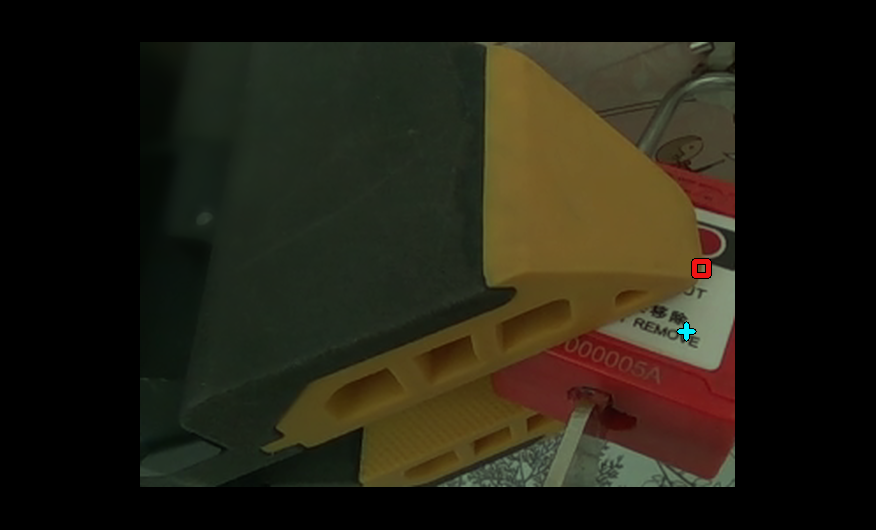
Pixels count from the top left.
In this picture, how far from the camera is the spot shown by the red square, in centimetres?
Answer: Looking through the camera, the spot shown by the red square is about 9.1 cm away.
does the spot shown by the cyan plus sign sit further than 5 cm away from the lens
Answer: Yes
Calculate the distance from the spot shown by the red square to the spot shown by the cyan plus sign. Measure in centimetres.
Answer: The spot shown by the red square and the spot shown by the cyan plus sign are 0.9 cm apart.
